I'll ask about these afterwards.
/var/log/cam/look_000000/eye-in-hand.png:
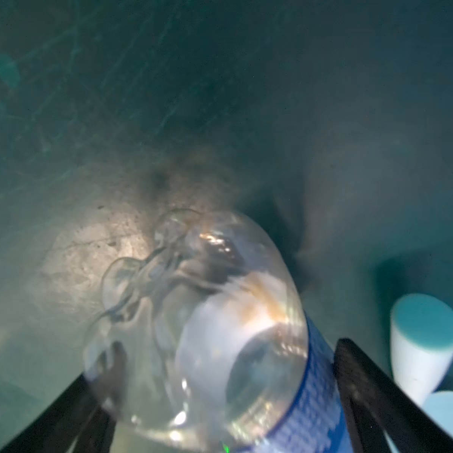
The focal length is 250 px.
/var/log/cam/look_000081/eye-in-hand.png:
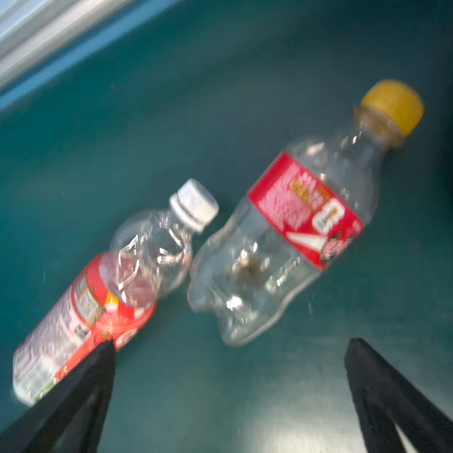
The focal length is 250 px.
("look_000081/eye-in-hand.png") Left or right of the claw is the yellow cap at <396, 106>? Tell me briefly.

From what I can see, right.

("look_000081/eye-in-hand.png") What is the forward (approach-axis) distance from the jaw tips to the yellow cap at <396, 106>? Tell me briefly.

I'd say 6.7 cm.

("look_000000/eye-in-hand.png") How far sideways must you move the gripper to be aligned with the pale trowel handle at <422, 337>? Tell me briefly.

8.6 cm right to line up with the pale trowel handle at <422, 337>.

